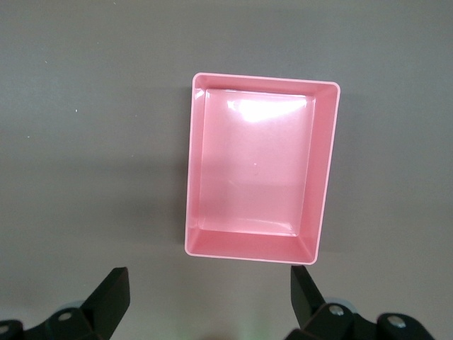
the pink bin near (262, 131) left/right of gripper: right
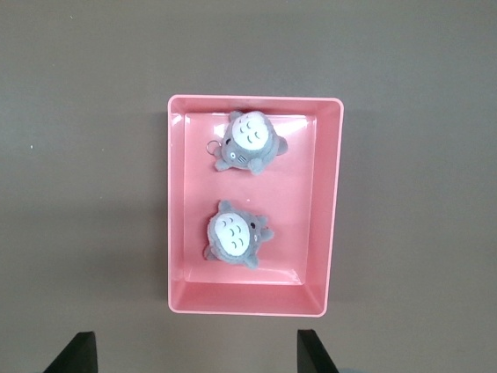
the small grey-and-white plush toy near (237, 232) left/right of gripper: right
